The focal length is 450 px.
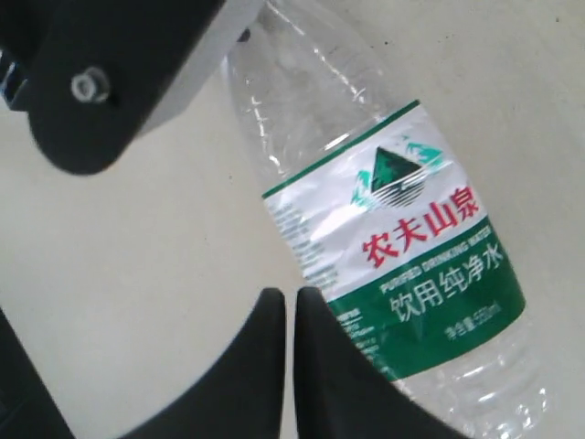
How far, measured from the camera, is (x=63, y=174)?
0.286m

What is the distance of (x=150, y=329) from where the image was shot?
279mm

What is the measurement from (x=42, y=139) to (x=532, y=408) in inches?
8.92

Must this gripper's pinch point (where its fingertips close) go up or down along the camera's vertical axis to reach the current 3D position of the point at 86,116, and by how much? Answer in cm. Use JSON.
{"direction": "up", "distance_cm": 4.8}

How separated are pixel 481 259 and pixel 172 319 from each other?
0.182 metres

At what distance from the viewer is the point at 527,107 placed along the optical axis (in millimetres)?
194

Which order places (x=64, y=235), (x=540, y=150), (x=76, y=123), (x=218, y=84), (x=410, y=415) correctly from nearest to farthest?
(x=410, y=415), (x=76, y=123), (x=540, y=150), (x=218, y=84), (x=64, y=235)

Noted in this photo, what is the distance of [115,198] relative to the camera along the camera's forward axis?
27.5 centimetres

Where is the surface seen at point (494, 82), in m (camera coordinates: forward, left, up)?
(0.197, -0.088, 0.051)

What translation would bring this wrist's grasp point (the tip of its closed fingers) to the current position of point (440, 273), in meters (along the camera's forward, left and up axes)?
(0.049, -0.056, 0.005)

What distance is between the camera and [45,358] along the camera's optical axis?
313mm

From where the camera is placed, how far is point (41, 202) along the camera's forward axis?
0.295 metres

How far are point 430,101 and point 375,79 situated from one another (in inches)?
1.10

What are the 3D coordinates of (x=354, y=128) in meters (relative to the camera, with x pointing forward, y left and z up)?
(0.216, -0.030, 0.035)

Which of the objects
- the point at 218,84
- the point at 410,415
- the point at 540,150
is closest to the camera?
the point at 410,415

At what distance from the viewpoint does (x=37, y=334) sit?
12.30 inches

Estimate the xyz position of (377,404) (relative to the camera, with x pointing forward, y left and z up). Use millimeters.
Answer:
(67, -13, -30)

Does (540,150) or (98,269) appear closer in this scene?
(540,150)

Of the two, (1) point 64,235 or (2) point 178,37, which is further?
(1) point 64,235

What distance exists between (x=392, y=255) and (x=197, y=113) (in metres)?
0.137

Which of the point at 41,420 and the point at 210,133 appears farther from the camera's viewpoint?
the point at 41,420

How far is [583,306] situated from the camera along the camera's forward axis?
197 mm

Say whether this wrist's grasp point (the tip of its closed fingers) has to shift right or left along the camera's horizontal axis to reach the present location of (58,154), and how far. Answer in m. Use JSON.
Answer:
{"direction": "left", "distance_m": 0.047}

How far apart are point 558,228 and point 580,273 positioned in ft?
0.071

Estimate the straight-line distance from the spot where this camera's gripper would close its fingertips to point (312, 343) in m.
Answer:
0.034

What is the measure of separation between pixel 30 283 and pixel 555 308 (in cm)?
31.2

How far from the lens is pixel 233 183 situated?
247 millimetres
